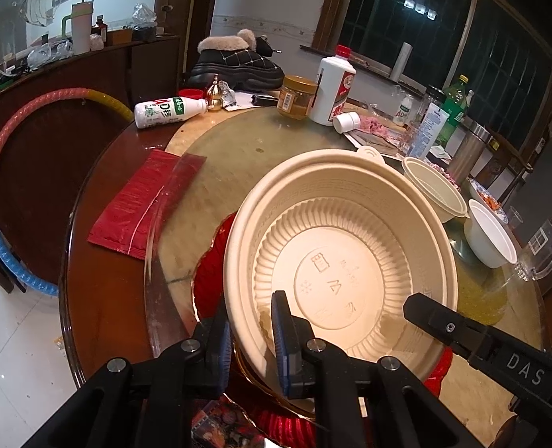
Locate the big beige ribbed bowl and estimate the distance from the camera (inches).
Answer:
(344, 260), 6.3 in
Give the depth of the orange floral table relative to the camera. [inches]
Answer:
This photo doesn't show any orange floral table.
At which pixel can you see the red packet, and how far away, in inches?
Answer:
(141, 205), 9.7 in
Give the depth of the spot at pixel (389, 199) relative to the camera. [inches]
Answer:
Approximately 6.1 in.
What's the spatial distance between the spot at pixel (68, 320) and the spot at pixel (394, 128)? [inches]
Answer:
Approximately 40.0 in.
